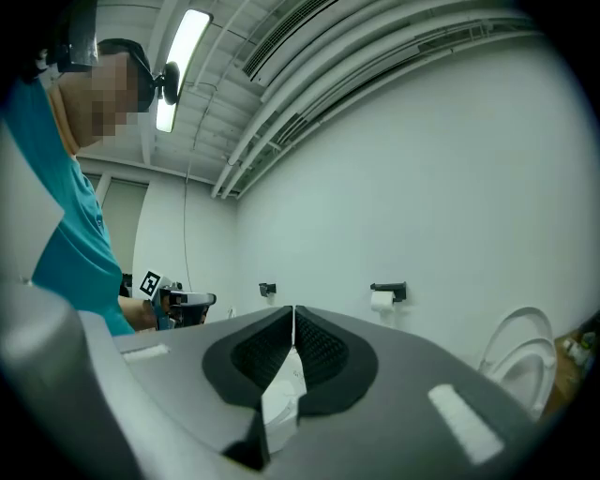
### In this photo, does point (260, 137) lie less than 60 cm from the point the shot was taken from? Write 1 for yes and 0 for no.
0

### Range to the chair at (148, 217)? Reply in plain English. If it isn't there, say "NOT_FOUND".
NOT_FOUND

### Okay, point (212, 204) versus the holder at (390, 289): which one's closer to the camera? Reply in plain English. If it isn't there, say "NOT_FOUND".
Looks like the holder at (390, 289).

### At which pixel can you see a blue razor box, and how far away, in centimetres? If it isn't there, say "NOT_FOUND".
NOT_FOUND

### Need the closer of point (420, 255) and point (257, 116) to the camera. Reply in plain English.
Point (420, 255), it seems.

